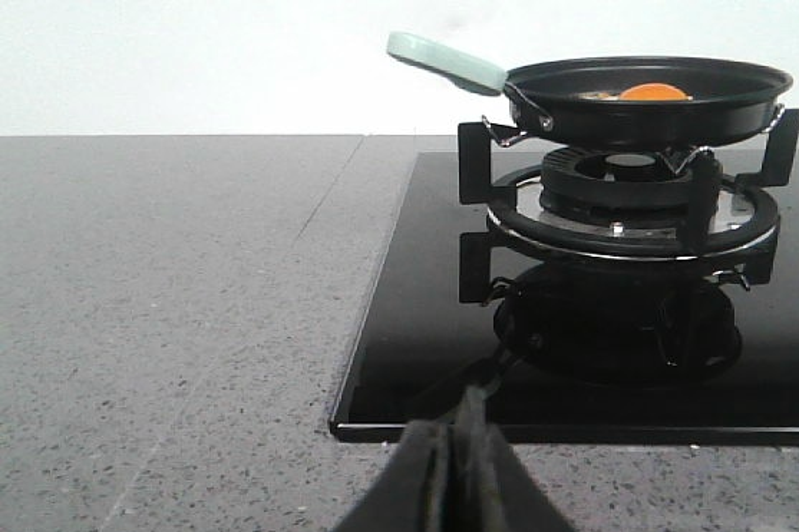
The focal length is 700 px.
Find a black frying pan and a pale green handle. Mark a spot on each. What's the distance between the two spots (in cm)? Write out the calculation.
Black frying pan: at (555, 106), depth ≈ 36.6 cm
Pale green handle: at (476, 75), depth ≈ 34.6 cm
Offset in the image plane ≈ 4.3 cm
Depth offset = 36.6 − 34.6 = 2.0 cm
Distance = √(offset in the image plane² + depth offset²) = √(4.3² + 2.0²) = 4.7 cm
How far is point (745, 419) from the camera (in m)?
0.252
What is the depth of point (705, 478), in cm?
22.8
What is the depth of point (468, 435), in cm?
11.8
